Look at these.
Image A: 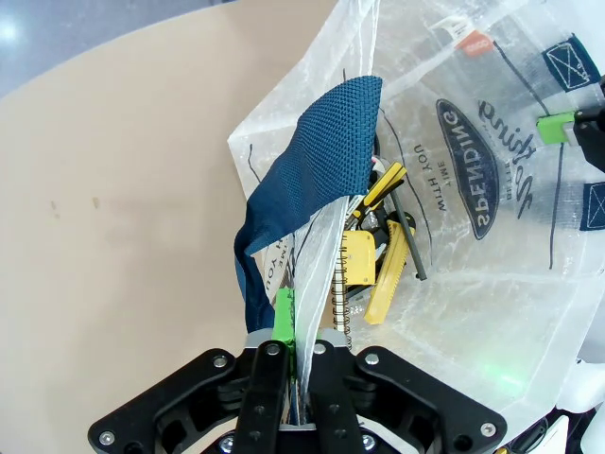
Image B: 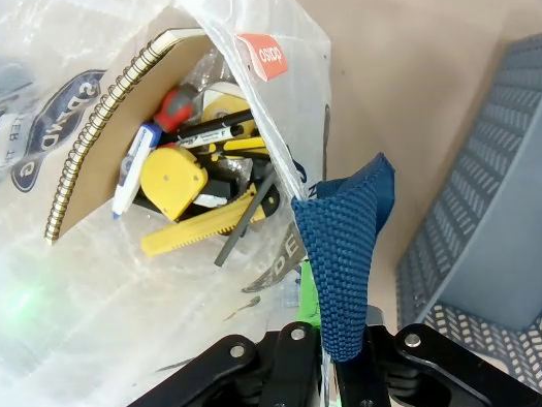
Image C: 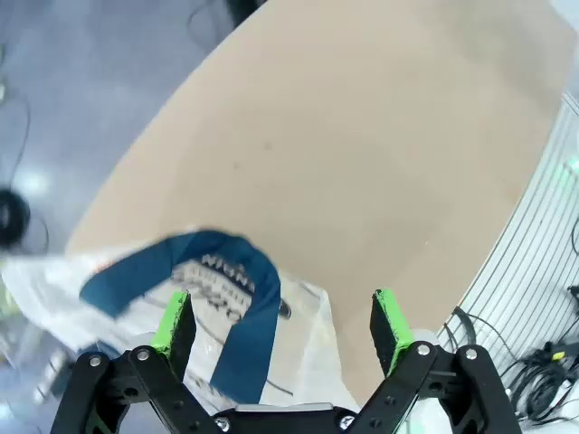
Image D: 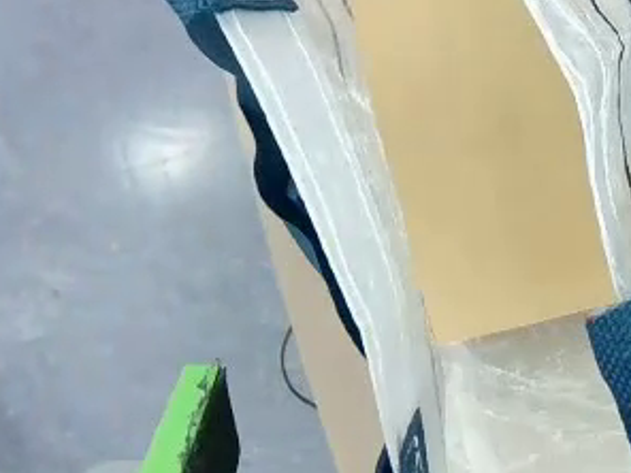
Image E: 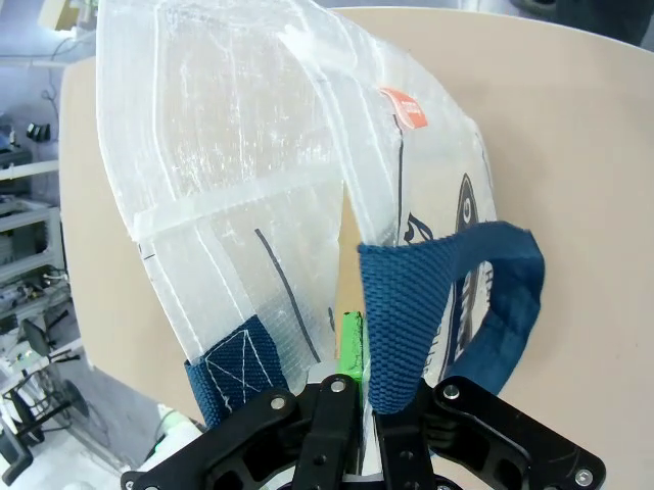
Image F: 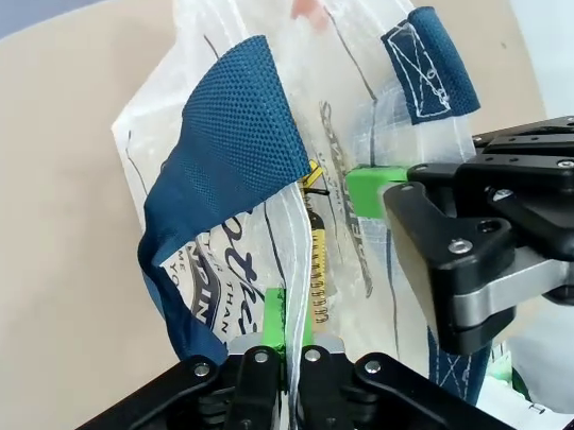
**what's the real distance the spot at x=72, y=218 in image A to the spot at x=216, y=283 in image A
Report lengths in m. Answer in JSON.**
{"result_m": 0.193}

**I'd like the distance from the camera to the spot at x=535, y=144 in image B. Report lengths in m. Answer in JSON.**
{"result_m": 0.285}

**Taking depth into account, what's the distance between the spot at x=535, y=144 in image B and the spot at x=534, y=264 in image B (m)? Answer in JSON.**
{"result_m": 0.126}

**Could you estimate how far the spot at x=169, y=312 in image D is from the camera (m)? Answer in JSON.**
{"result_m": 1.493}

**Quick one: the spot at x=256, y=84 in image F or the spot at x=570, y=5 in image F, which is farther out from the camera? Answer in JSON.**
{"result": "spot at x=570, y=5 in image F"}

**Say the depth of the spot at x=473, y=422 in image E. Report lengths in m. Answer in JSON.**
{"result_m": 0.085}

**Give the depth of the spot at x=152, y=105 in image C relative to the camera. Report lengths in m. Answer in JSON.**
{"result_m": 1.387}

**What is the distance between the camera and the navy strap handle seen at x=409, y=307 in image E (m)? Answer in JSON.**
{"result_m": 0.088}

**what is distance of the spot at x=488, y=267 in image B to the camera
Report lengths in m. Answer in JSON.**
{"result_m": 0.326}

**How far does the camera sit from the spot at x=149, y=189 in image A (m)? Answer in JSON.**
{"result_m": 0.373}

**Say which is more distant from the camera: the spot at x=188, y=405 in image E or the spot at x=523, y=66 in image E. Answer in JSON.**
{"result": "spot at x=188, y=405 in image E"}

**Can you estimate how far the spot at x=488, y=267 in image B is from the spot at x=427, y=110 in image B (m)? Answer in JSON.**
{"result_m": 0.167}

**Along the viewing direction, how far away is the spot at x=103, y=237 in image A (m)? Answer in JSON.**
{"result_m": 0.356}

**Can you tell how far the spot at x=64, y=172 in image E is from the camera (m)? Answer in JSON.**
{"result_m": 0.500}

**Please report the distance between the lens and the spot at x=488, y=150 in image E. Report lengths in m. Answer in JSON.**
{"result_m": 0.319}

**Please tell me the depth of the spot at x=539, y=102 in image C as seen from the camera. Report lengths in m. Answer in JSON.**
{"result_m": 0.540}

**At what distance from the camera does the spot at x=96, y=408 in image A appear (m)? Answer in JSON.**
{"result_m": 0.342}

